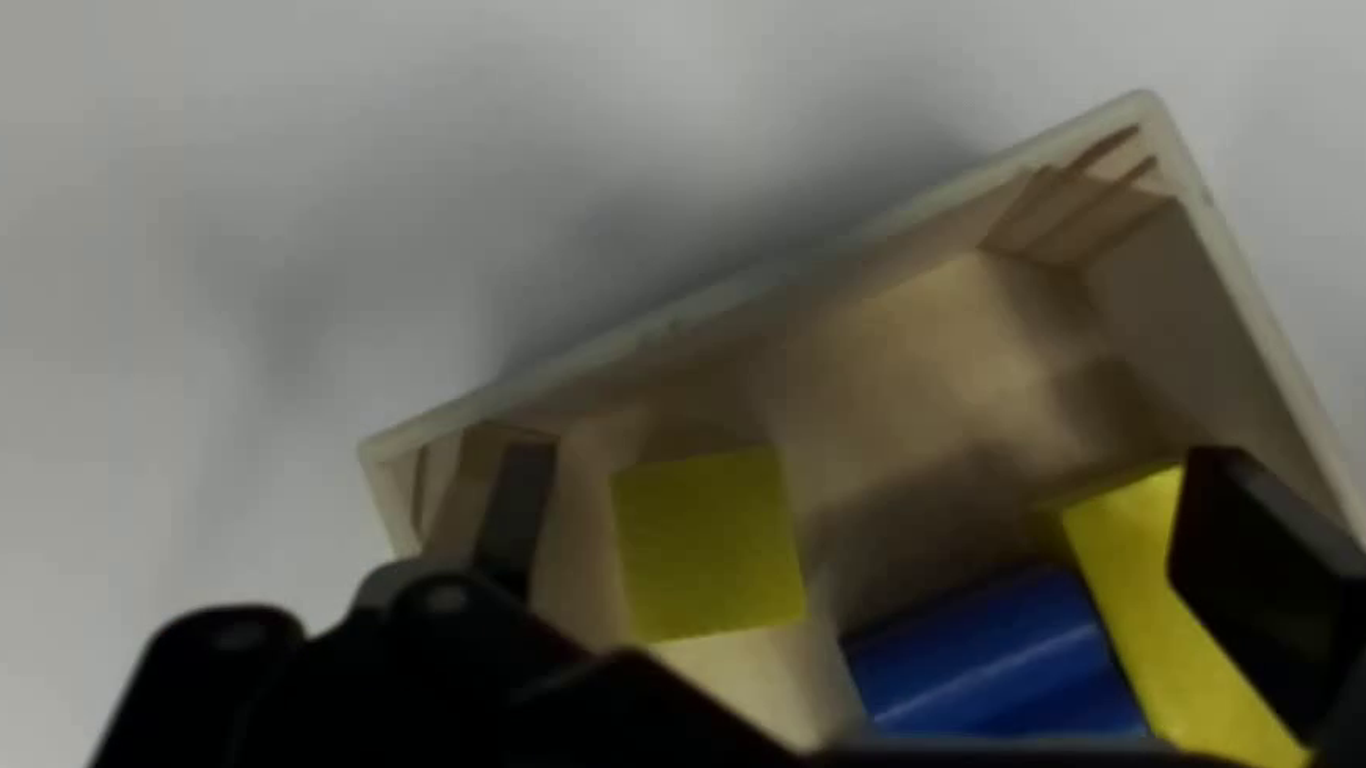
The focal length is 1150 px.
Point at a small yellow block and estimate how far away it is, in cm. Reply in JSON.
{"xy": [702, 508], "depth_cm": 20.1}
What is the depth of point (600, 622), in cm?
22.0
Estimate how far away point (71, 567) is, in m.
0.247
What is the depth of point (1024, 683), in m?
0.188
